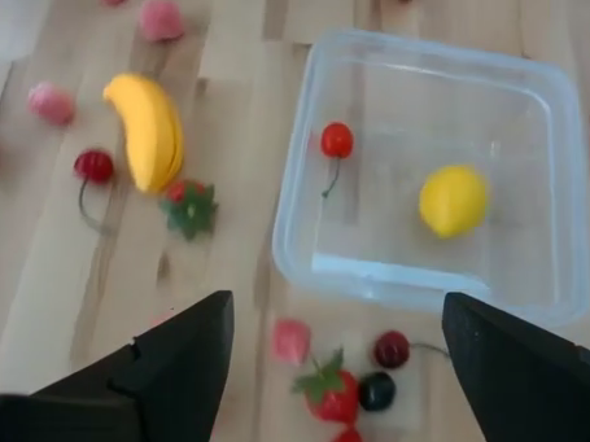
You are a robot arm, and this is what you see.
What about the yellow lemon at x=455, y=200, within 40 centimeters of the jaw tips? Yes or no?
yes
how far till the fingertips are even with the red cherry at x=335, y=139
(in cm) Roughly is fine.
approx. 20 centimeters
Is my end effector aligned on the red cherry at x=335, y=139 inside 0.95 centimeters? Yes or no?
no
